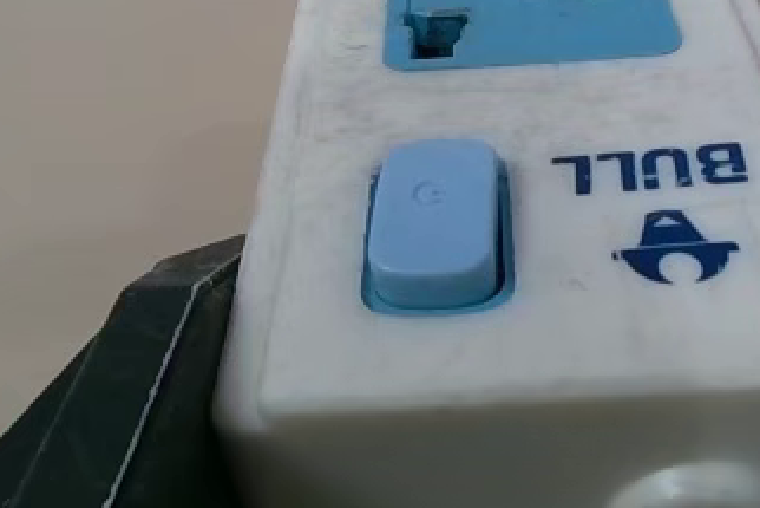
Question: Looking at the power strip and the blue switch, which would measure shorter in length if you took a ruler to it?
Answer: the blue switch

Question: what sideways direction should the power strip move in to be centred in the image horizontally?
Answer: left

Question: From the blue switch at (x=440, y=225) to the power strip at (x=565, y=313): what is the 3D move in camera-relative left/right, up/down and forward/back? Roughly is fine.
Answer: right: 1 centimetre, then down: 1 centimetre, then back: 0 centimetres

